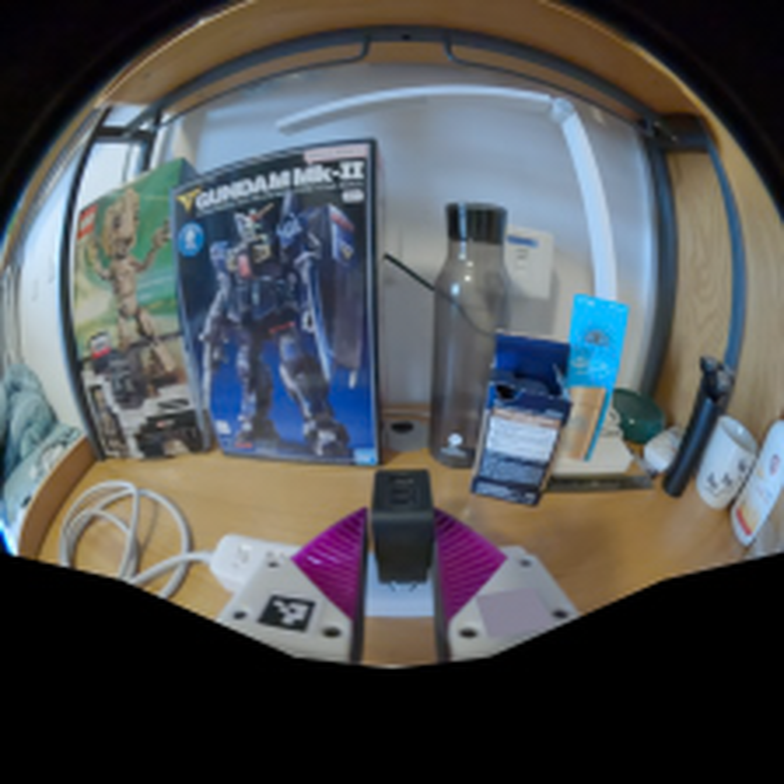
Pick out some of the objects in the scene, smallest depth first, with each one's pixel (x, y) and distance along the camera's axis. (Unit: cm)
- white power strip: [236, 558]; 17.1 cm
- Gundam model kit box: [274, 250]; 20.9 cm
- dark blue box: [526, 411]; 21.6 cm
- gray water bottle: [470, 288]; 23.7 cm

